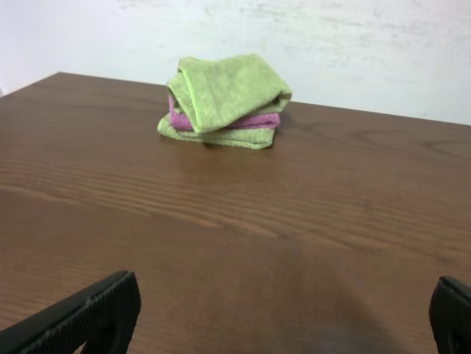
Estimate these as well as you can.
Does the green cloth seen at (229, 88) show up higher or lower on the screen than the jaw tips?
Higher
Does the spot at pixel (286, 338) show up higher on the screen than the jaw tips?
No
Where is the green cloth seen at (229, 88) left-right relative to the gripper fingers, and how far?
Left: 7.6 centimetres
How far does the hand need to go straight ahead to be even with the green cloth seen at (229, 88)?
38.6 centimetres
